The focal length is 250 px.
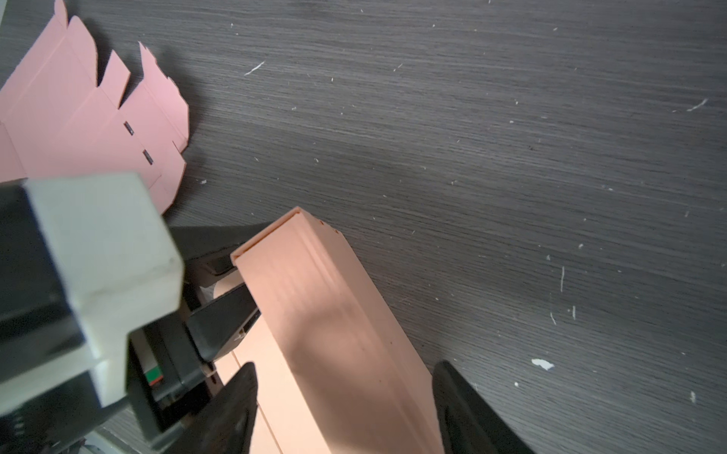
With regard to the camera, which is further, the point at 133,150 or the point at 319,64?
the point at 133,150

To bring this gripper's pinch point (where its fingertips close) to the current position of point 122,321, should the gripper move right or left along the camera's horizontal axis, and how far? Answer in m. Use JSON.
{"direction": "left", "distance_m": 0.053}

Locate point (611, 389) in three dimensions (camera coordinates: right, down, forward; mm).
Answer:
(174, 98, 167)

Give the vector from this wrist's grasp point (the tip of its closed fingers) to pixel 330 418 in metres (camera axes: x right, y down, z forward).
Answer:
(-0.006, 0.023, 0.012)

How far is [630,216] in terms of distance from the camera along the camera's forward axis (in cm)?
17.1

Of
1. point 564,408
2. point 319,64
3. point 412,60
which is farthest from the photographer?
point 319,64

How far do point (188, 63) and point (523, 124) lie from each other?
32.5 centimetres

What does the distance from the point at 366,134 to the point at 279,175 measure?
86mm

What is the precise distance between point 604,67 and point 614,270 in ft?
0.442

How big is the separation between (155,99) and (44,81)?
0.185 metres

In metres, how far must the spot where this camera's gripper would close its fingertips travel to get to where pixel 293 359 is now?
0.029

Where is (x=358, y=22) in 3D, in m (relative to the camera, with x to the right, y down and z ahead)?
(0.010, -0.175, 0.229)

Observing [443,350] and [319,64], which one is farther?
[319,64]

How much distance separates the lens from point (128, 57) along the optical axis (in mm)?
293

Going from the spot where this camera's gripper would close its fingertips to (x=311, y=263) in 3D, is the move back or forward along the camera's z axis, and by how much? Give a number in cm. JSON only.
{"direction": "forward", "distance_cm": 2.1}

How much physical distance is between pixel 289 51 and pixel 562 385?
1.104ft

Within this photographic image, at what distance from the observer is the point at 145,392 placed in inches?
4.07

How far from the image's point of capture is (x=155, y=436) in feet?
0.328

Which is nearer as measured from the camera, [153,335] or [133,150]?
[153,335]

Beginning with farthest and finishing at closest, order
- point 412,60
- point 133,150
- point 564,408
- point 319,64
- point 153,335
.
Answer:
point 133,150 > point 319,64 > point 412,60 > point 564,408 > point 153,335

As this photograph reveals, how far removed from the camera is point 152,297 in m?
0.062

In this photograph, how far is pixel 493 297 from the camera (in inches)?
7.37

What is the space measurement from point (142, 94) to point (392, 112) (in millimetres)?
276

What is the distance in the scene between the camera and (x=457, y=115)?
0.665 ft

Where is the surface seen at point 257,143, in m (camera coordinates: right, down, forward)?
(-0.086, -0.077, 0.244)

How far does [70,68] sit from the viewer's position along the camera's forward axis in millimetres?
308

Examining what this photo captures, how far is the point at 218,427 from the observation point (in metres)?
0.065
